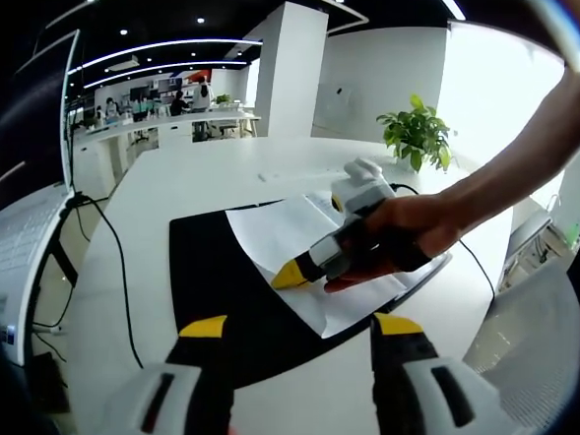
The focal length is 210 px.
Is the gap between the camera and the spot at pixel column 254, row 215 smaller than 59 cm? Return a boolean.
true
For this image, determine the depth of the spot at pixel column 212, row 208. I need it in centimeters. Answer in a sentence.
Looking through the camera, the spot at pixel column 212, row 208 is about 41.7 cm away.
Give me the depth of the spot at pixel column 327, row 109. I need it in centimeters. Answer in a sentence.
Seen from the camera, the spot at pixel column 327, row 109 lies at a depth of 325.5 cm.
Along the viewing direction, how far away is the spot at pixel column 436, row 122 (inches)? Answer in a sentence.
From the viewpoint of this photo, the spot at pixel column 436, row 122 is 27.7 in away.
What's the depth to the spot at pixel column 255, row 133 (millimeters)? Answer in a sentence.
Along the camera's viewing axis, the spot at pixel column 255, row 133 is 2999 mm out.
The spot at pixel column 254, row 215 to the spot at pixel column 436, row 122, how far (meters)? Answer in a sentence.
Going straight from the spot at pixel column 254, row 215 to the spot at pixel column 436, row 122 covers 0.906 m.
